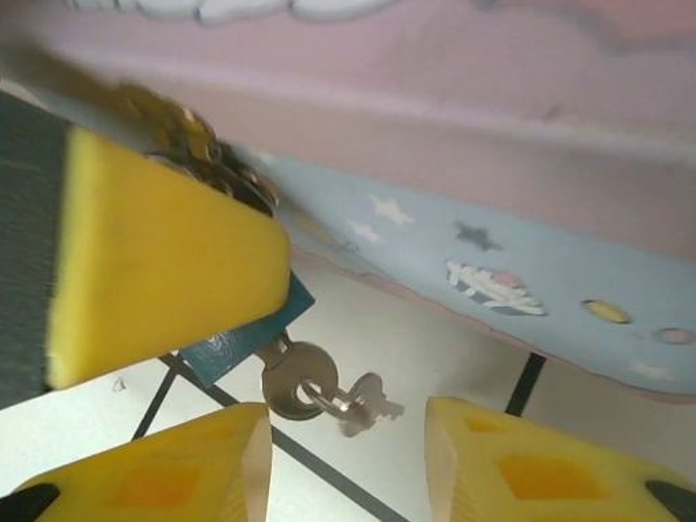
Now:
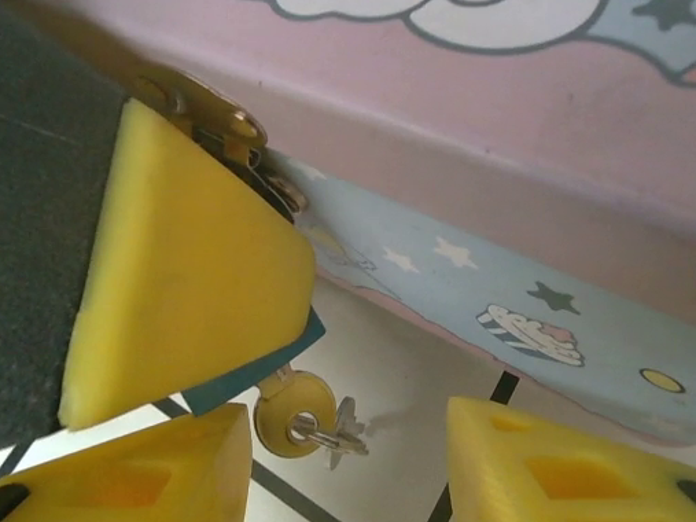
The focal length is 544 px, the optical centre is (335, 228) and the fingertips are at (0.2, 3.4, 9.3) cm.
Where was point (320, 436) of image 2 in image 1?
[328, 403]
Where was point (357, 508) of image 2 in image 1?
[385, 477]
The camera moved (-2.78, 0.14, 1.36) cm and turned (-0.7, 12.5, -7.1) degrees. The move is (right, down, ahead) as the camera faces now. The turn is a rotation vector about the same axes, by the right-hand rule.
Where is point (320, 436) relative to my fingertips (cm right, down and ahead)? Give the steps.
Same point in image 1: (328, 403)
Lens distortion: small
Corrected for the turn = (328, 403) rotated by (0.7, -12.5, 7.1) degrees = (185, 391)
Shift in x = 185 - 320 = -135 px
Pixels from centre = 185 - 335 = -150 px
Depth = (focal length * move right - pixels from centre * move ahead) / shift = (544 * (-2.78) - (-150) * 1.36) / (-135) = (-1512.32 - (-204)) / (-135) = -1308.32 / (-135) = 9.7 cm
Right of the camera = (x - centre x) * depth / focal length = (320 - 335) * 9.7 / 544 = -0.3 cm
Down from the camera = (y - centre y) * depth / focal length = (436 - 228) * 9.7 / 544 = 3.7 cm
From the fingertips = (right, down, depth) - fingertips = (-0.3, 3.7, 9.7) - (0.2, 3.4, 9.3) = (-0.5, 0.3, 0.4) cm
Would the fingertips close on that exact spot? yes
